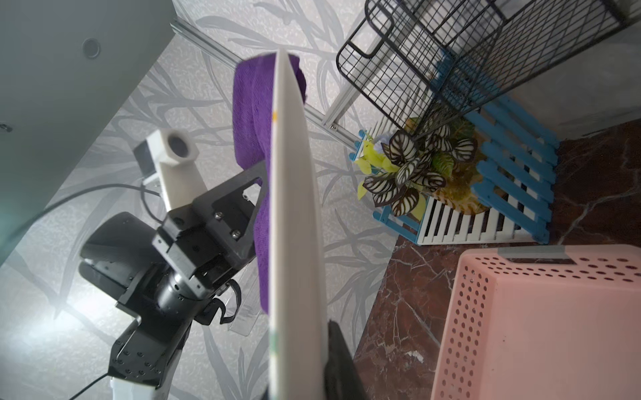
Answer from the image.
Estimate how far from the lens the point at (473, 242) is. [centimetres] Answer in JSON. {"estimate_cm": 48.1}
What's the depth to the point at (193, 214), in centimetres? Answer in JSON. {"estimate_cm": 18.7}
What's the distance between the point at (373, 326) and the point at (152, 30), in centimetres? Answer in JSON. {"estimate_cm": 101.6}
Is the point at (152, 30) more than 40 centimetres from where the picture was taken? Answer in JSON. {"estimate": true}
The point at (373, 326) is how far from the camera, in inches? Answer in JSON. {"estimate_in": 25.9}
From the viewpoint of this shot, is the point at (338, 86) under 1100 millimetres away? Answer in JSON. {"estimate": true}
